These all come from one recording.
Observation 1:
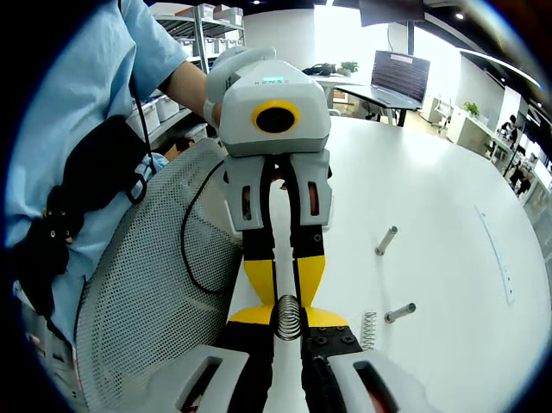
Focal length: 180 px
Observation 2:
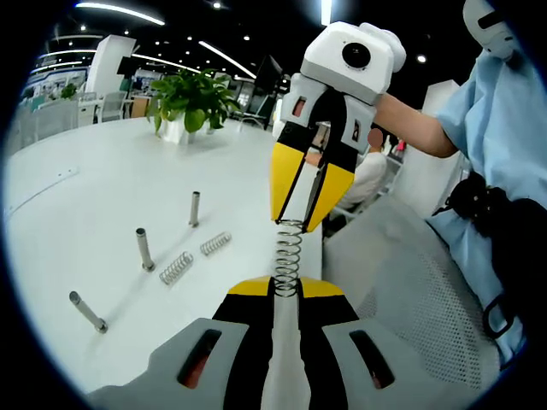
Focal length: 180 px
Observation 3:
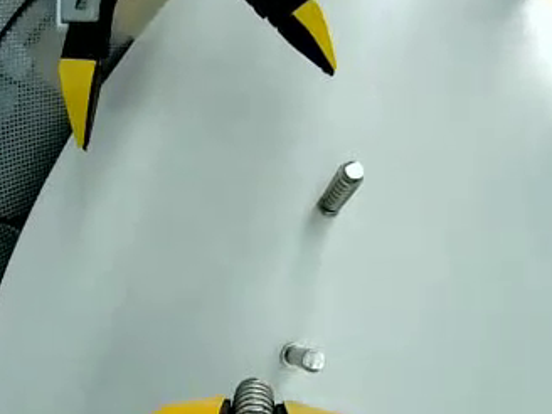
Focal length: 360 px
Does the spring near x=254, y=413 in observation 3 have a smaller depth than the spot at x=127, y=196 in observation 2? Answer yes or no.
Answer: Yes.
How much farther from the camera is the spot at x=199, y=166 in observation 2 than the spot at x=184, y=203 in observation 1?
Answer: 23.1 cm.
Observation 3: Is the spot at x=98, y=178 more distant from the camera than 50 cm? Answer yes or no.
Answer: No.
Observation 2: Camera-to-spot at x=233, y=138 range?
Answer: About 94.7 cm.
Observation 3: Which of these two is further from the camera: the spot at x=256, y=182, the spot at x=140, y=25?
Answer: The spot at x=140, y=25.
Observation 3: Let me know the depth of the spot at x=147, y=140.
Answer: About 25.4 cm.
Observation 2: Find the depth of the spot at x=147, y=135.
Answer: About 56.6 cm.
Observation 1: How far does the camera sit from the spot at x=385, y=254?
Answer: About 25.3 cm.
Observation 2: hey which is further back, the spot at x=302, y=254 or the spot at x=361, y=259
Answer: The spot at x=302, y=254.
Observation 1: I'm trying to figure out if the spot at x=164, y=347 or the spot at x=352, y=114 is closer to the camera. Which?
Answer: The spot at x=164, y=347.
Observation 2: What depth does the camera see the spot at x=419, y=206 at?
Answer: About 144.3 cm.
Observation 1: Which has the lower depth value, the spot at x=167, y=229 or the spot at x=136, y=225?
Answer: The spot at x=136, y=225.
